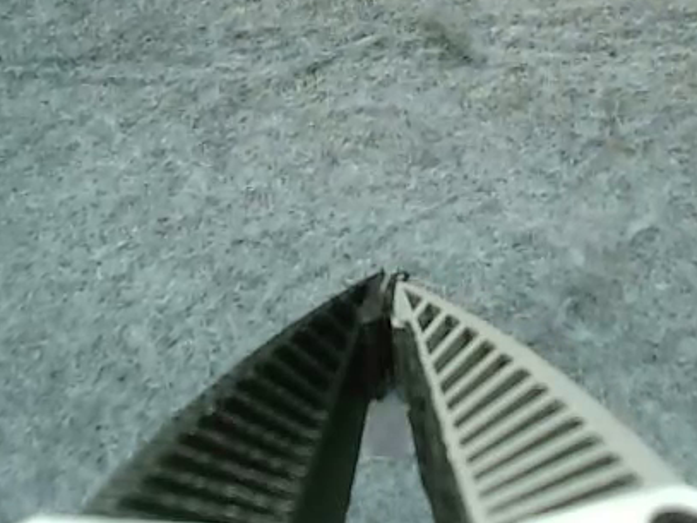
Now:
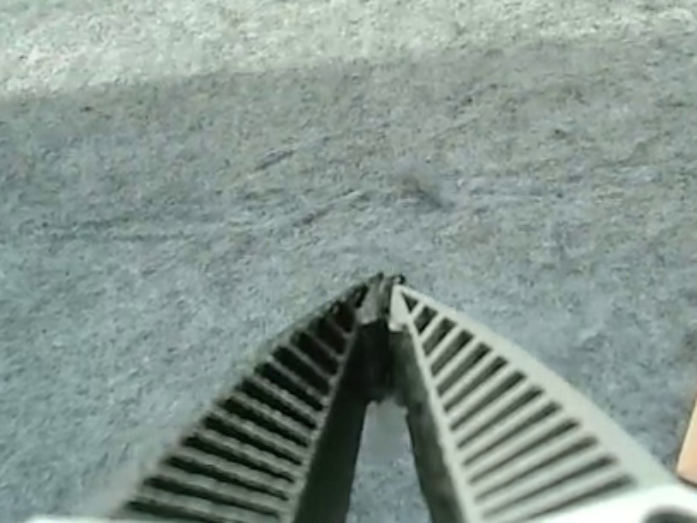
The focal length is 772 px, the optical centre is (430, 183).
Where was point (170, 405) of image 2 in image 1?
[166, 284]
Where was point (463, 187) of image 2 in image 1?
[497, 38]
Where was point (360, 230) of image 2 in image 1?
[374, 86]
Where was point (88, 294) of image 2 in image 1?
[59, 147]
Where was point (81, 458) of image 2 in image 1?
[73, 338]
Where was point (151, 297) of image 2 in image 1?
[134, 155]
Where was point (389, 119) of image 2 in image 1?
out of view
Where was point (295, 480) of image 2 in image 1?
on the gripper
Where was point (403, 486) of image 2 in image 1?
hidden
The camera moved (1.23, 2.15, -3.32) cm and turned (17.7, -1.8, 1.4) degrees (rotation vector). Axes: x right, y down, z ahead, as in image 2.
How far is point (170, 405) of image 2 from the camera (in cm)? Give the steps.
In image 1: (166, 284)
Lens distortion: small
With the camera's turn undone = (166, 284) rotated by (-17.7, 1.8, -1.4) degrees = (175, 550)
Disparity in y = 550 - 405 = 145 px
Pixels from centre = 550 - 183 = 367 px
Depth = (focal length × move down - pixels from centre × move ahead) / disparity = (772 × 2.15 - 367 × (-3.32)) / 145 = (1659.8 - (-1218.44)) / 145 = 2878.24 / 145 = 19.8 cm
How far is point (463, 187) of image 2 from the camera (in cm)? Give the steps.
In image 1: (497, 38)
Lens distortion: small
With the camera's turn undone = (497, 38) rotated by (-17.7, 1.8, -1.4) degrees = (520, 277)
Disparity in y = 277 - 187 = 90 px
Pixels from centre = 277 - 183 = 94 px
Depth = (focal length × move down - pixels from centre × move ahead) / disparity = (772 × 2.15 - 94 × (-3.32)) / 90 = (1659.8 - (-312.08)) / 90 = 1971.88 / 90 = 21.9 cm
